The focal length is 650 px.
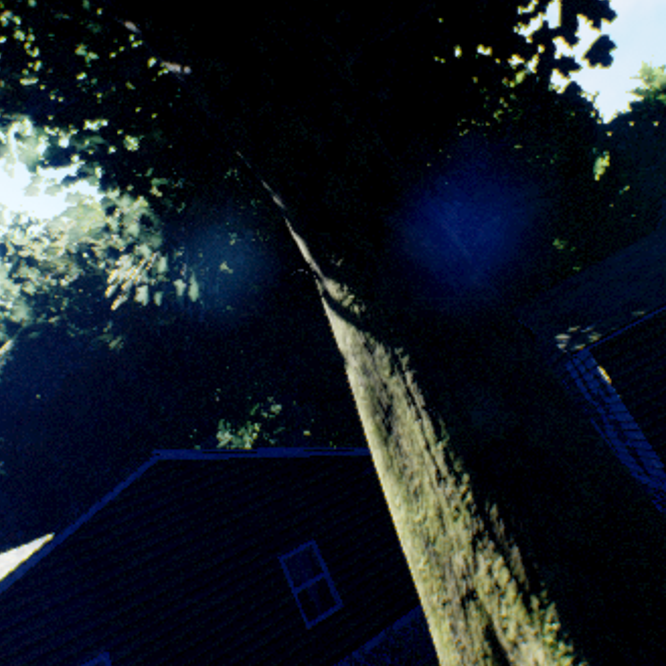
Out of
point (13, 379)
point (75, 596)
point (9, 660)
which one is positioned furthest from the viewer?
point (13, 379)

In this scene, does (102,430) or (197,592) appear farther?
(102,430)

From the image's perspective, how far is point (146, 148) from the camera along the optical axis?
55.1 feet

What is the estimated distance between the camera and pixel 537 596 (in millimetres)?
6486

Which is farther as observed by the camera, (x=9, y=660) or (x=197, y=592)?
(x=197, y=592)

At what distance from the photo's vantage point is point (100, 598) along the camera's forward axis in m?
13.7

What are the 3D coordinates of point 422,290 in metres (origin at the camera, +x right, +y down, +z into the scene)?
(1.06, -0.56, 7.75)

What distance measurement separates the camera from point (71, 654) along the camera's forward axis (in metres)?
13.1

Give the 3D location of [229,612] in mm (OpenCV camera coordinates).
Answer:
(-2213, 5801, 14781)

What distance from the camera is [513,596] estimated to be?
6681 mm

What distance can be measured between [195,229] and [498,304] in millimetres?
11144

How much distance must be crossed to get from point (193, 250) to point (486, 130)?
10300 millimetres

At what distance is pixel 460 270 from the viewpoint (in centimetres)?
807

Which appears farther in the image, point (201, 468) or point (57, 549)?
point (201, 468)

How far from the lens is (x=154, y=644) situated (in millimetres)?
13870

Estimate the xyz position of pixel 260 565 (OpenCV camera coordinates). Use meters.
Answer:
(-1.65, 5.09, 15.49)

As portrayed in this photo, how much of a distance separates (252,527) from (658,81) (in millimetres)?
56295

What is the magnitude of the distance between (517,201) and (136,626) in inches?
795

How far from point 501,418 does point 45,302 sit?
25727 mm

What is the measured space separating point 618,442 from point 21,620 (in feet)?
48.9

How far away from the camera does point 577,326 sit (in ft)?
50.4

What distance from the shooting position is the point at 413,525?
8.10m

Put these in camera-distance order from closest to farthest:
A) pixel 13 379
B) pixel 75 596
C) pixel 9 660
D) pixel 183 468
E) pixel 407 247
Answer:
1. pixel 407 247
2. pixel 9 660
3. pixel 75 596
4. pixel 183 468
5. pixel 13 379
